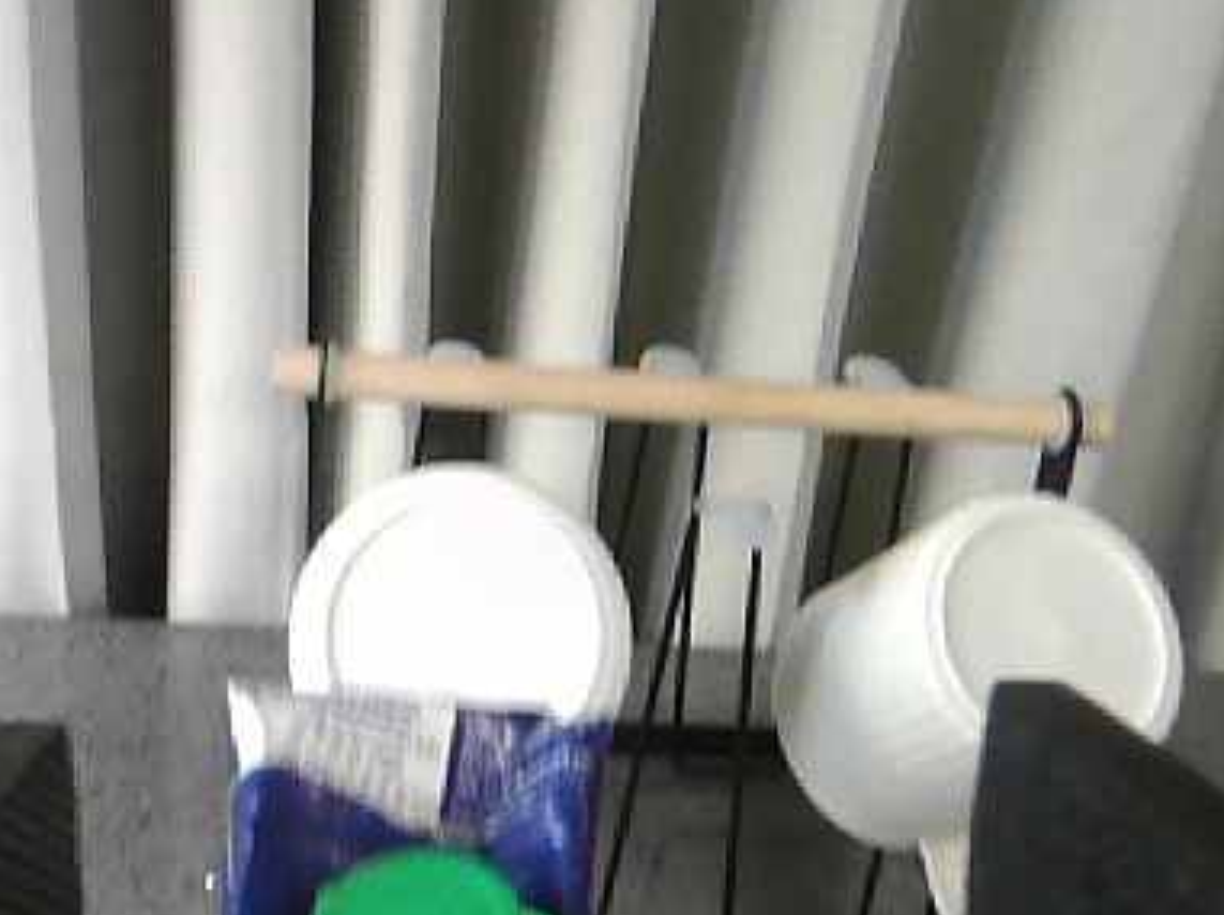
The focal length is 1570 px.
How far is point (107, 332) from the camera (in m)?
0.588
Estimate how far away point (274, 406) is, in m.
0.577
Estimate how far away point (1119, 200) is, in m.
0.584
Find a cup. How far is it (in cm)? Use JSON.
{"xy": [1023, 589], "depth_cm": 40.5}
